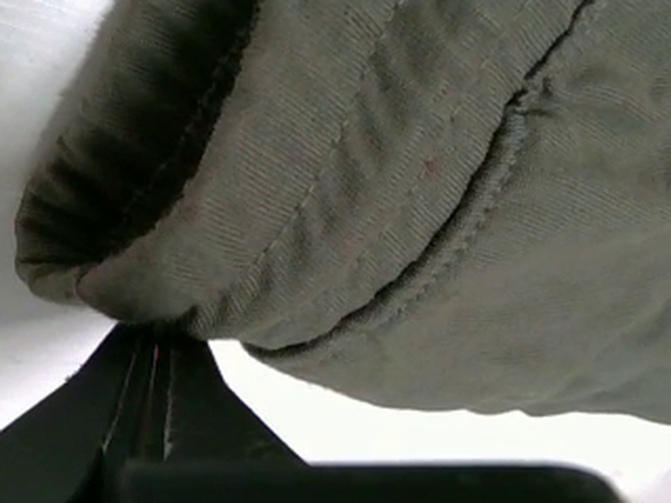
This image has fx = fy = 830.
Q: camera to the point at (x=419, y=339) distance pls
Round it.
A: 0.17 metres
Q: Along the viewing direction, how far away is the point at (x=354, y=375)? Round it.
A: 0.17 metres
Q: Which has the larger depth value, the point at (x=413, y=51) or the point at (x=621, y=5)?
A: the point at (x=621, y=5)
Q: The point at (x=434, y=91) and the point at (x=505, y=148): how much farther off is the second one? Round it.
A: 0.02 metres
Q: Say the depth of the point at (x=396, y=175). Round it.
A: 0.12 metres
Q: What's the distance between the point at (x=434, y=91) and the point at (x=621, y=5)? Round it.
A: 0.04 metres
